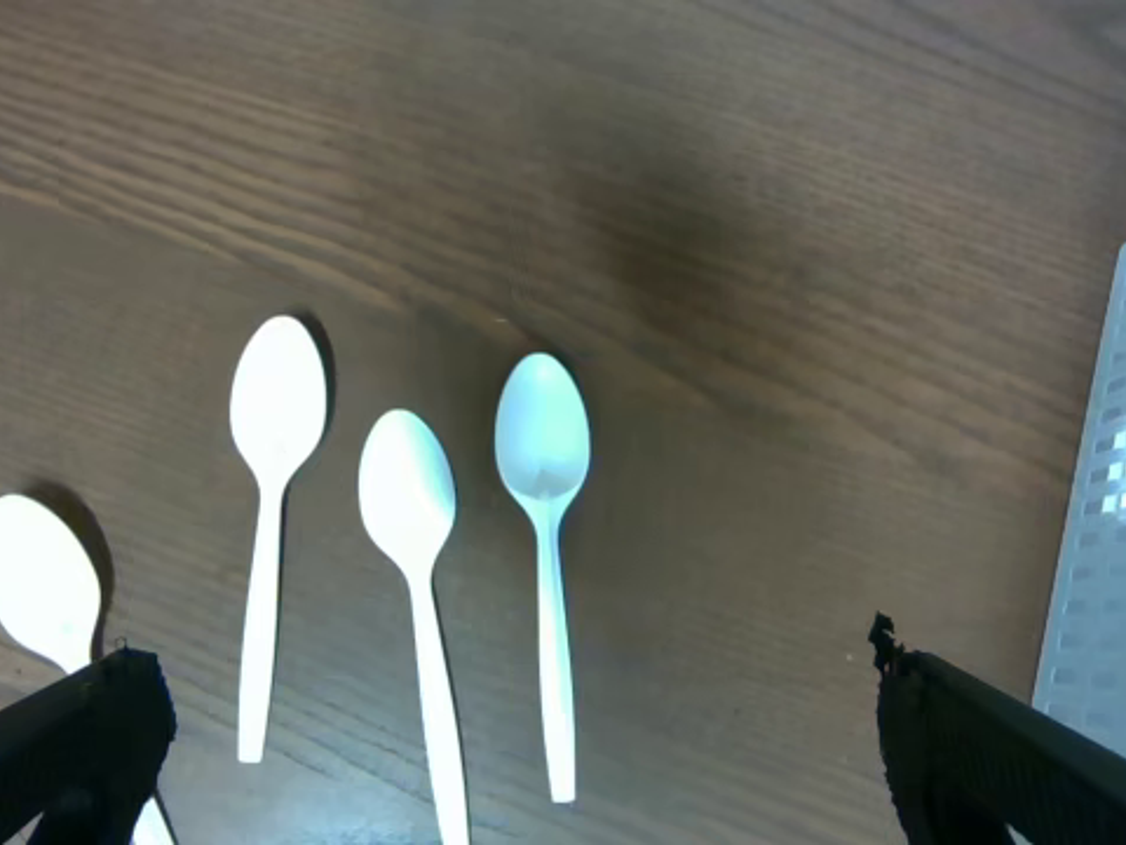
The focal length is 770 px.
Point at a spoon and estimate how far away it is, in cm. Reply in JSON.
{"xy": [543, 437], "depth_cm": 30.1}
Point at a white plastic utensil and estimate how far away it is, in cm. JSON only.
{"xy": [277, 411], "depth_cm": 30.2}
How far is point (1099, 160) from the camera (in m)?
0.355
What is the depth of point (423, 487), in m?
0.300
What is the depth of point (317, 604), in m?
0.292
